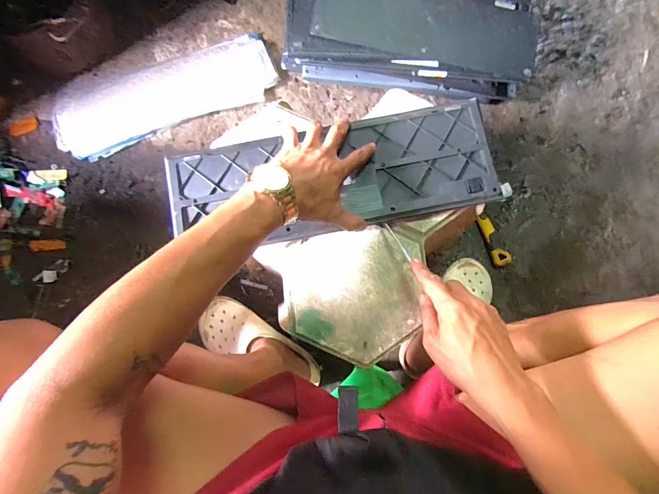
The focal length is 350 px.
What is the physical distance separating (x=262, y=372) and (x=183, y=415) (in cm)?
17.6

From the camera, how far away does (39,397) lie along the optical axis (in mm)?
222

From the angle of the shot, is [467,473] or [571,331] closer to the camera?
[467,473]

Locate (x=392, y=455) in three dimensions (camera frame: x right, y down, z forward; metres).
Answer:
(0.065, 0.215, 0.356)

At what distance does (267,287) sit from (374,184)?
36.6 centimetres

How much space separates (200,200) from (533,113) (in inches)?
29.21

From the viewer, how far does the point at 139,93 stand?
741mm

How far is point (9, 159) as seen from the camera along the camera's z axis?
72.0 cm

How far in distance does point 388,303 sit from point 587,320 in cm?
23.7

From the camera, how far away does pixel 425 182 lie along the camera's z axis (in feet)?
1.56

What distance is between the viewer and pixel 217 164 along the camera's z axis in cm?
48.3

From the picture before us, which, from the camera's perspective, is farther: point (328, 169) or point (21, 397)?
point (328, 169)

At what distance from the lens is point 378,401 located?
567 mm

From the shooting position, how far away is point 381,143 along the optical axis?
484 millimetres

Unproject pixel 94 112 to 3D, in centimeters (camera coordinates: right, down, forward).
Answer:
(-49.8, -28.5, 73.2)

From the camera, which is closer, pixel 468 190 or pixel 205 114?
pixel 468 190

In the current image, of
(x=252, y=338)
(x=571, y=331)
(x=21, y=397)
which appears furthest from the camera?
(x=252, y=338)

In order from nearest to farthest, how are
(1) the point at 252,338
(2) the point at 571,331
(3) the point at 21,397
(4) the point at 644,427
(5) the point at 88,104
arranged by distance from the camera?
(3) the point at 21,397, (4) the point at 644,427, (2) the point at 571,331, (1) the point at 252,338, (5) the point at 88,104

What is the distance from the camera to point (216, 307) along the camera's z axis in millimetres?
672

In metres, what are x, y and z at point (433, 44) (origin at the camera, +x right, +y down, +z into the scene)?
(0.196, -0.383, 0.653)

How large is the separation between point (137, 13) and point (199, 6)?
133 millimetres

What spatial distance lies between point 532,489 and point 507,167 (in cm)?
64.5

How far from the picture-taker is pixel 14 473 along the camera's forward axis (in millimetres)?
188
